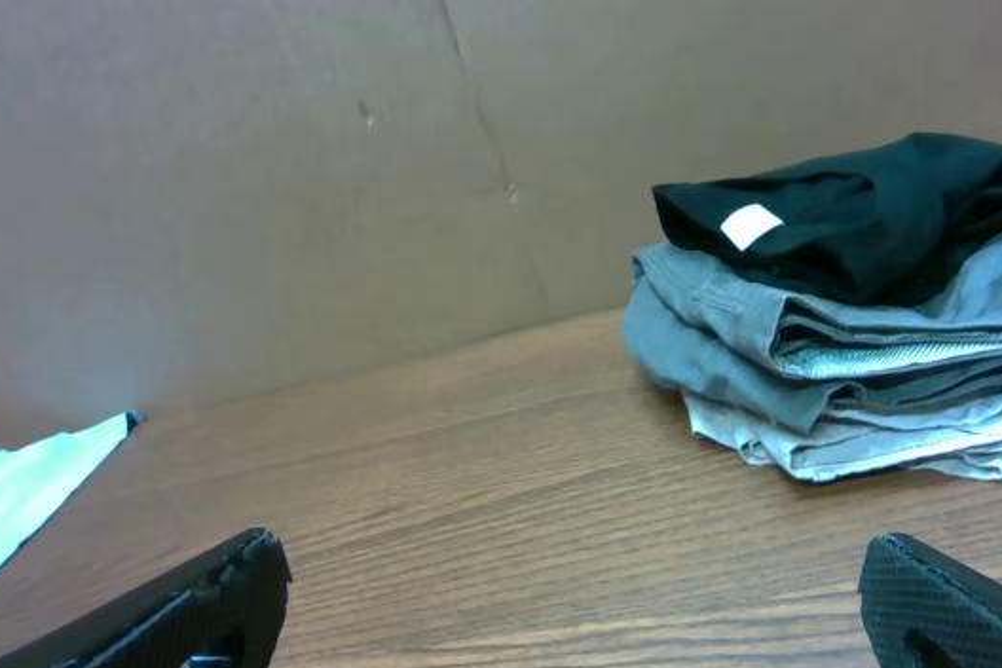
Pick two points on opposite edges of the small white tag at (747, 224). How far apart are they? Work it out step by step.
Real span ≈ 3.5 cm
Opposite edges: (728, 237), (770, 210)
Apparent span = √((770 - 728)² + (237 - 210)²) = 50 px
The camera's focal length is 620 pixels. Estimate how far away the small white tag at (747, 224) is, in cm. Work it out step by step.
Distance from the camera = focal length × real span / apparent span = 620 × 3.5 / 50 = 43.4 cm
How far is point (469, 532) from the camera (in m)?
0.395
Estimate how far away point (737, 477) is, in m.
0.370
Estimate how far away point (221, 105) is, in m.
0.554
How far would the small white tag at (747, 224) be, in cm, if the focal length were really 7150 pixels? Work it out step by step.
Distance from the camera = focal length × real span / apparent span = 7150 × 3.5 / 50 = 500.5 cm
